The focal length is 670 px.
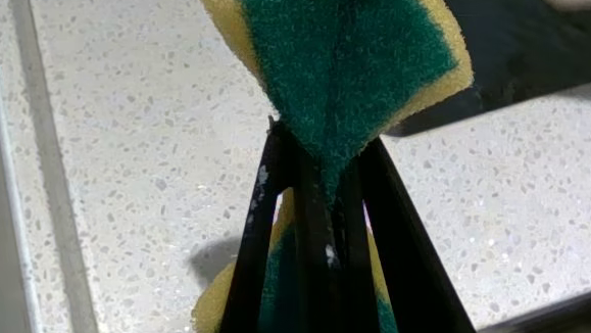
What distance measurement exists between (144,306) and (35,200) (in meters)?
0.061

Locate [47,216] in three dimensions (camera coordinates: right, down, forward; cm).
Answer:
(-9.8, 1.9, 25.7)

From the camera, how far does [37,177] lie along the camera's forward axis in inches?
10.15

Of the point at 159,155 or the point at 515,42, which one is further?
the point at 515,42

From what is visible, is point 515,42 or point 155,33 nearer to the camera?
point 155,33

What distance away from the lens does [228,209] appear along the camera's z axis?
0.941 ft

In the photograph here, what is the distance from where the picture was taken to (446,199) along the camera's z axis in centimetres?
29.1

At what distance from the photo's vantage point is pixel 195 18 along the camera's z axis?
32.9 centimetres

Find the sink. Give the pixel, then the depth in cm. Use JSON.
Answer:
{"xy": [520, 35], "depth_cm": 60.6}

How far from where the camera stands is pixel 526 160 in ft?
0.986

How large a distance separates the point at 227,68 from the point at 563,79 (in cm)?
38.0

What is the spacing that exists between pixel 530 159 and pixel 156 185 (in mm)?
166

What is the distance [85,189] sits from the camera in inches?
11.28

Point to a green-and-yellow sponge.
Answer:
(340, 39)

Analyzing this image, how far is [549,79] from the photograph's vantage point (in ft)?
1.930

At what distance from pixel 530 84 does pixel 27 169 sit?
1.499 ft

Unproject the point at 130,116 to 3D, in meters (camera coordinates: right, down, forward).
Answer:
(-0.077, -0.023, 0.303)

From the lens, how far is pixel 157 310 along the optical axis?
0.266m
